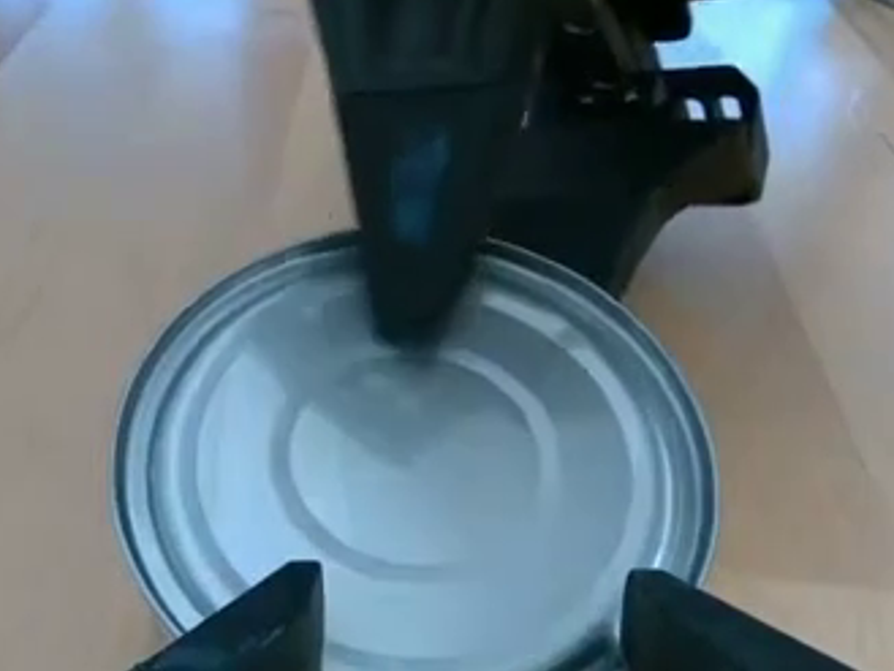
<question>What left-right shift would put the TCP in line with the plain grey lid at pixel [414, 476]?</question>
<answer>Left by 0.5 centimetres</answer>
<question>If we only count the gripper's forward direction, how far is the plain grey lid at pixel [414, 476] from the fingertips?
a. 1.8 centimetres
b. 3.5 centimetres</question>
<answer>a</answer>
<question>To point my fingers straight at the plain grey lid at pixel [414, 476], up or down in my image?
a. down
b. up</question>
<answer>b</answer>
